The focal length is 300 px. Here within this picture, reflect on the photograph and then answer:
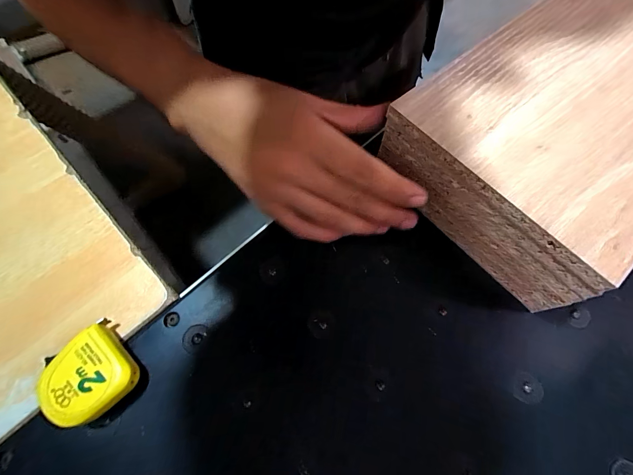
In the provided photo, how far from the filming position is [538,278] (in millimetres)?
206

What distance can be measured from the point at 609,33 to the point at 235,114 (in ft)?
1.049

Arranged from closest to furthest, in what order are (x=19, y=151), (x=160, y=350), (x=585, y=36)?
(x=160, y=350)
(x=585, y=36)
(x=19, y=151)

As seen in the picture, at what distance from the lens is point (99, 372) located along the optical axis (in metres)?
0.190

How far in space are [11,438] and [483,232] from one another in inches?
13.90

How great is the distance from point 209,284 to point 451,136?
21.1 centimetres

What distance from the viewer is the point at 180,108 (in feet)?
0.763

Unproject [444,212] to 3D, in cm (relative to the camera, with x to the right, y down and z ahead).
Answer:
(10.3, -2.0, 24.0)

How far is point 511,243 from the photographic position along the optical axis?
20.6 cm

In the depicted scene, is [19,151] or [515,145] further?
[19,151]

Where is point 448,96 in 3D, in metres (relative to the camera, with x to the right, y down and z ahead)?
(0.097, -0.104, 0.218)

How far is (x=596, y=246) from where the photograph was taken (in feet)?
0.571

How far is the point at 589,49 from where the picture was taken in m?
0.242

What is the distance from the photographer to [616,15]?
0.855ft

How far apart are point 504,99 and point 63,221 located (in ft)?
1.221

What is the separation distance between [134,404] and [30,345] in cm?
9.4

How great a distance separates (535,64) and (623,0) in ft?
0.448

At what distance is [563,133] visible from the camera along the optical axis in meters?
0.208

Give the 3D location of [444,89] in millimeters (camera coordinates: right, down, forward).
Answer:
(95, -110, 222)

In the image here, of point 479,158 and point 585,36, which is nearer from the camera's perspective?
point 479,158

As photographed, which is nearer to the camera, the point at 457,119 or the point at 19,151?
the point at 457,119

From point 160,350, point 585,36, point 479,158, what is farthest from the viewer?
point 585,36

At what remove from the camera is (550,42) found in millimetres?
247
